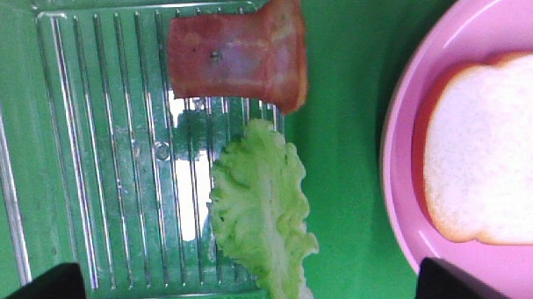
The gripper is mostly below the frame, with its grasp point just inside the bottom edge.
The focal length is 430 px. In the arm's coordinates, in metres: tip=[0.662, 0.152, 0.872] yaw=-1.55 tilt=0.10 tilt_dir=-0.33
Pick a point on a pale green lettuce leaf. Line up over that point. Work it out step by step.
Pale green lettuce leaf: at (265, 224)
Spot straight below the gripper: (238, 172)
Error right in the image: about 0.015 m
Error up in the image: about -0.028 m
Image right, in the arm's axes = (cos(yaw), sin(yaw)) = (cos(-1.55), sin(-1.55)) = (0.021, -1.000)
Image up, in the arm's axes = (-sin(yaw), cos(yaw)) = (1.000, 0.021)
Move = error right * image right + error up * image up = 0.015 * (0.021, -1.000) + (-0.028) * (1.000, 0.021) = (-0.028, -0.016) m
Goal = tip + move = (0.662, 0.152) + (-0.028, -0.016) = (0.634, 0.136) m
Distance to move = sqrt((-0.028)^2 + (-0.016)^2) = 0.032 m
Lined up to begin with (within 0.02 m)? 0.032 >= 0.02, so no
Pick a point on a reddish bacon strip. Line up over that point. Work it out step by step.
Reddish bacon strip: at (235, 57)
Spot straight below the gripper: (238, 172)
Error right in the image: about -0.002 m
Error up in the image: about 0.063 m
Image right, in the arm's axes = (cos(yaw), sin(yaw)) = (cos(-1.55), sin(-1.55)) = (0.021, -1.000)
Image up, in the arm's axes = (-sin(yaw), cos(yaw)) = (1.000, 0.021)
Move = error right * image right + error up * image up = -0.002 * (0.021, -1.000) + 0.063 * (1.000, 0.021) = (0.063, 0.003) m
Goal = tip + move = (0.662, 0.152) + (0.063, 0.003) = (0.725, 0.155) m
Distance to move = sqrt(0.063^2 + 0.003^2) = 0.063 m
Lined up to begin with (within 0.02 m)? 0.063 >= 0.02, so no
